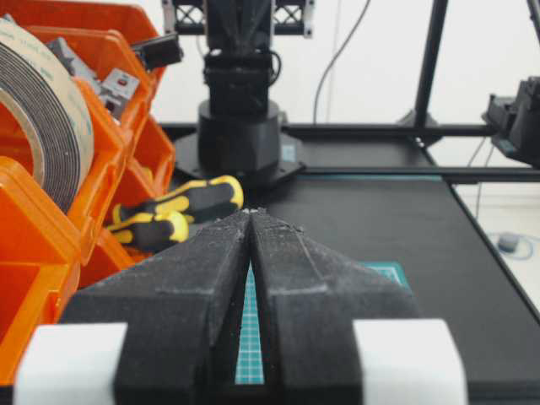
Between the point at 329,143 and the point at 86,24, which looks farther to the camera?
the point at 329,143

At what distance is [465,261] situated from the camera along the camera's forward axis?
0.647 m

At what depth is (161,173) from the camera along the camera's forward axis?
497mm

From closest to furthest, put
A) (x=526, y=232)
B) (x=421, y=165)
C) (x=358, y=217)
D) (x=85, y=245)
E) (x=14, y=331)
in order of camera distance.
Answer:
1. (x=14, y=331)
2. (x=85, y=245)
3. (x=358, y=217)
4. (x=421, y=165)
5. (x=526, y=232)

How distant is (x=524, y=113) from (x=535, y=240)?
1415 mm

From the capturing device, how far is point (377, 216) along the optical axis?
0.727 meters

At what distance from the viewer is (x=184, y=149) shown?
83.9 cm

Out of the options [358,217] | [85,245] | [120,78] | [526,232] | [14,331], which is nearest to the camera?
[14,331]

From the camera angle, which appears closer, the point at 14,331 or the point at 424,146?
the point at 14,331

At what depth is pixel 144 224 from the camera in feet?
1.220

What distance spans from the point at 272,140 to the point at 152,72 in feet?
1.208

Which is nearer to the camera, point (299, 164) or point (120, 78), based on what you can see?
point (120, 78)

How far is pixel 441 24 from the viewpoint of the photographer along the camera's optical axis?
85.0cm

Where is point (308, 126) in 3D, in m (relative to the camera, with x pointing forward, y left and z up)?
(0.942, -0.085, 0.126)

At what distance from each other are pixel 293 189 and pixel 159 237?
430 mm

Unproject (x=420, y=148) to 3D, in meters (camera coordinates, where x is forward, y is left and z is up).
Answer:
(0.920, -0.276, 0.086)

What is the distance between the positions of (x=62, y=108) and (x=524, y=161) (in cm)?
80.6

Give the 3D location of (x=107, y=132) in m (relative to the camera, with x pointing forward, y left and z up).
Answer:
(0.290, 0.082, 0.036)

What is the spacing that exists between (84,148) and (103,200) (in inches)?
1.28

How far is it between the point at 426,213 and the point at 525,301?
18.9 centimetres

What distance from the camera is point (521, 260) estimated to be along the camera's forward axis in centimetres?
193.6

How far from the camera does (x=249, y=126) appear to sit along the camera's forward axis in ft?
2.426

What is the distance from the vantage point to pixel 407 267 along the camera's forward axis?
2.084 ft
